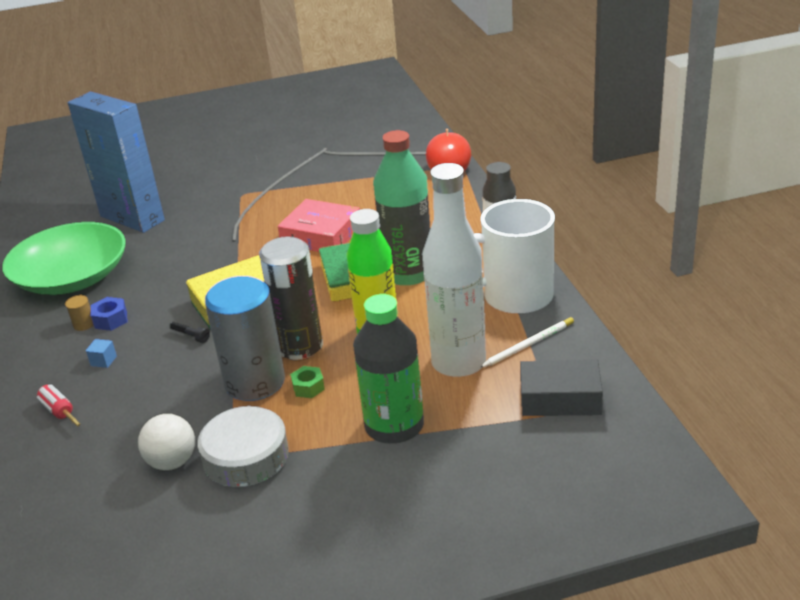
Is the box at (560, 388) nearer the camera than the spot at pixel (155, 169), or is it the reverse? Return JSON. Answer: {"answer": "box at (560, 388)"}
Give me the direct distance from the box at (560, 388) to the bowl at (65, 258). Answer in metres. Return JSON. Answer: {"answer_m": 0.71}
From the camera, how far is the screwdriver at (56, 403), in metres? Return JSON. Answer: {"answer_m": 1.06}
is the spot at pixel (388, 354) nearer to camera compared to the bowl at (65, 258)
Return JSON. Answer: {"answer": true}
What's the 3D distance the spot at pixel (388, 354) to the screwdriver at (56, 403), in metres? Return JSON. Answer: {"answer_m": 0.38}
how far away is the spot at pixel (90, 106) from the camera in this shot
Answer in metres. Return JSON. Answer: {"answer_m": 1.32}
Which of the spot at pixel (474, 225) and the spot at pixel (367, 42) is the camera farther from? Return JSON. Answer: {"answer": "spot at pixel (367, 42)"}
